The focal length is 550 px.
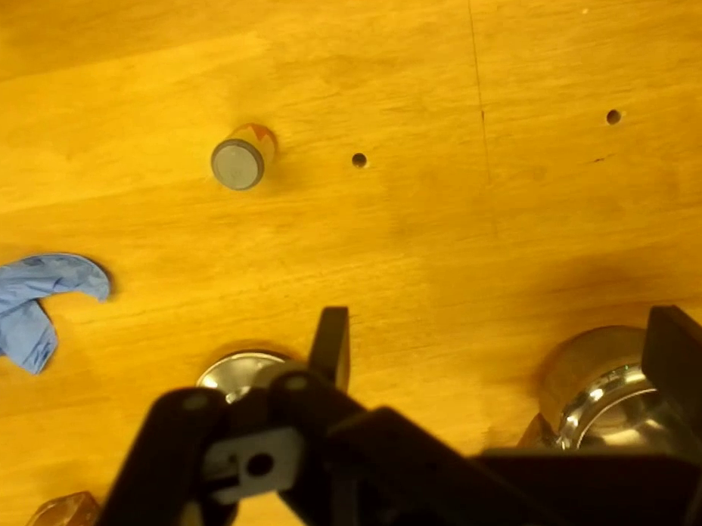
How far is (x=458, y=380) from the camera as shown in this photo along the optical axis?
41.2 cm

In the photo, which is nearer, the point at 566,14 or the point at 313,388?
the point at 313,388

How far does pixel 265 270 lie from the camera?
0.39m

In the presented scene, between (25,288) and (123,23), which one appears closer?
(123,23)

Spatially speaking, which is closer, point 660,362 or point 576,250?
point 660,362

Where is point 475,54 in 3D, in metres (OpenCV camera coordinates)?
(0.073, -0.123, 0.322)

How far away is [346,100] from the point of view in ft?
1.11

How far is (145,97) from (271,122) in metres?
0.08

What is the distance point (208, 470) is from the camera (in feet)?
0.32

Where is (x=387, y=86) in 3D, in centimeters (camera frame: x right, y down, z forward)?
(2.2, -10.6, 33.3)

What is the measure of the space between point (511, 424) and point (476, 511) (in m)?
0.38

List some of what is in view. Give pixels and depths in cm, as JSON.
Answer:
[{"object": "lid", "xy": [237, 372], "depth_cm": 41.2}, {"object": "teapot", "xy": [597, 368], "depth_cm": 34.6}, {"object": "blue glove", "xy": [0, 316], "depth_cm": 39.3}]

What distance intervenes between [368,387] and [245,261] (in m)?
0.13

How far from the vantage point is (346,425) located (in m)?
0.09

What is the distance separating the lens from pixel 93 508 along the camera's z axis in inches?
18.72

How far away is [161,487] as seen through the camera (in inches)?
3.39

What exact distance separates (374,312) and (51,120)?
0.775 feet

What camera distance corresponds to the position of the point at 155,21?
1.087 ft
